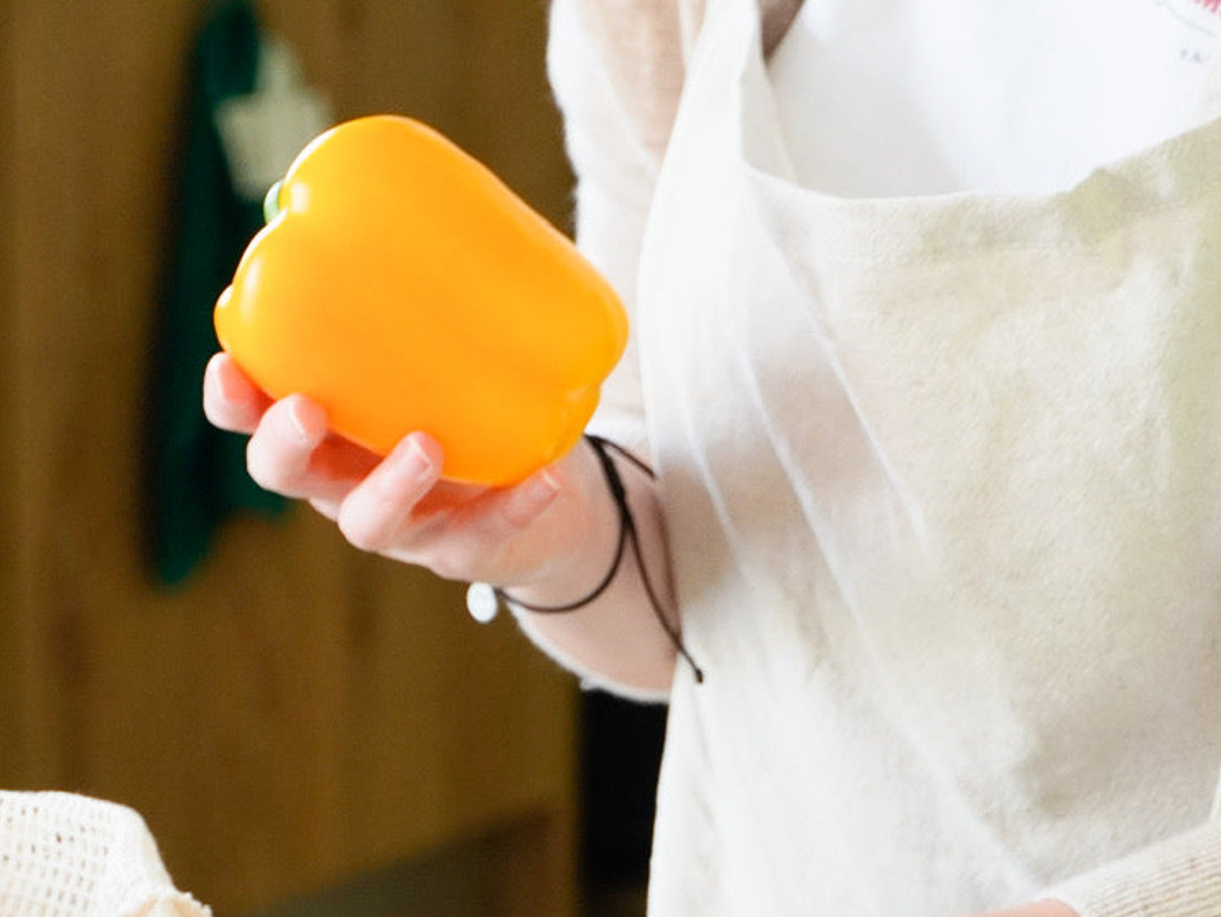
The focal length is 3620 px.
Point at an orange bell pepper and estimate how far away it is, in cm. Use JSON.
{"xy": [422, 305], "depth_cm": 102.2}
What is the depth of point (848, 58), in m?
1.14
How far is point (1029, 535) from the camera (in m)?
1.08
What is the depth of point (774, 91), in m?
1.16
